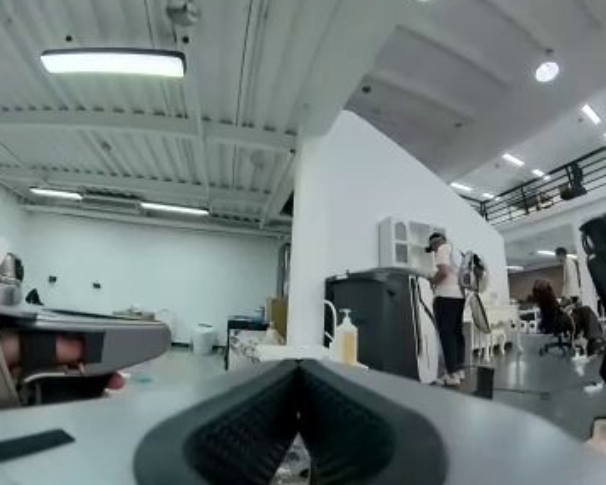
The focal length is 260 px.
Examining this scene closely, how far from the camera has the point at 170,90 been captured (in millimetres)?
1951

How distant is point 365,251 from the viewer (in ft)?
10.234

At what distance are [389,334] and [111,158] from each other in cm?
402.7

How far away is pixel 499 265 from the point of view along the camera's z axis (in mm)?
3953

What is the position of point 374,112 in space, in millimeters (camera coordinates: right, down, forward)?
(1940, -3502, 6327)

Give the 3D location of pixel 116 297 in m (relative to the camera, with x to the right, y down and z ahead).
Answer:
(-3.694, 1.124, 4.377)

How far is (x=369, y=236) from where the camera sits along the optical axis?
3178mm

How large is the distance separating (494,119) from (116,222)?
937.3 centimetres

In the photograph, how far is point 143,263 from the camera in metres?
4.622

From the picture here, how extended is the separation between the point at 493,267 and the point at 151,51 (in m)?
5.262

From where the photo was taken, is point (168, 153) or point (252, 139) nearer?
point (252, 139)

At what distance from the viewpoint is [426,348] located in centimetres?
162.9

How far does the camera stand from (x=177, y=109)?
2.199 m

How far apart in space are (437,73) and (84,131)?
22.664 feet

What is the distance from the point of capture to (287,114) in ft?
7.684

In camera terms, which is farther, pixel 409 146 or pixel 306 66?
pixel 409 146

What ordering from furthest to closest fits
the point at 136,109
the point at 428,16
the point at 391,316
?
the point at 428,16 → the point at 136,109 → the point at 391,316

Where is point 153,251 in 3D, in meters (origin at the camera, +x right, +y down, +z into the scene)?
(-2.993, 0.206, 4.709)

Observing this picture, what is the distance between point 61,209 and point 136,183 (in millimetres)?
2385

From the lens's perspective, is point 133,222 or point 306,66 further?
point 133,222

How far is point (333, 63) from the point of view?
157.3 cm

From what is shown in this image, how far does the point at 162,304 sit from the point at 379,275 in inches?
177.90

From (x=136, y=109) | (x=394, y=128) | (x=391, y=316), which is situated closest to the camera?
(x=391, y=316)
